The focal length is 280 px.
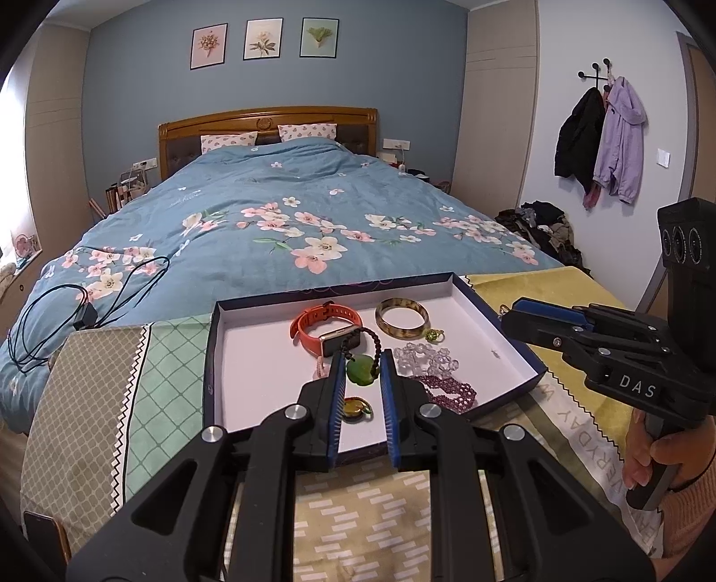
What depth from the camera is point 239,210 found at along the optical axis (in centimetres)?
70.8

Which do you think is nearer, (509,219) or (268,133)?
(509,219)

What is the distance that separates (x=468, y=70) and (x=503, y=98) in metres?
0.59

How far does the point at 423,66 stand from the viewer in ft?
5.98

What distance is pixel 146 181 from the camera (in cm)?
169.2

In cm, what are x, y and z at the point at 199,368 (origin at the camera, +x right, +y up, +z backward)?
(-16.0, -7.9, -23.1)

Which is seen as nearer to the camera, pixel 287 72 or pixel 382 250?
pixel 382 250

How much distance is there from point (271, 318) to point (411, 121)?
8.011ft

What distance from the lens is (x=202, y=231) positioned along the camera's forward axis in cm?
60.3

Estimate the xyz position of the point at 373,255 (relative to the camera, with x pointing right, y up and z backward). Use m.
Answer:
(0.028, 0.072, -0.601)

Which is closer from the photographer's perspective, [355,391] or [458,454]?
[458,454]

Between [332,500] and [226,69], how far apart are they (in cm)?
249.3

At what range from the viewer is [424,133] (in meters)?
2.21

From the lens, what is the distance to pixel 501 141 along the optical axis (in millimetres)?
1785

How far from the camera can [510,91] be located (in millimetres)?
1507

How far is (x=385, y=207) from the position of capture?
1003 millimetres

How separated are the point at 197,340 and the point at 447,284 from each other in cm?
31.9
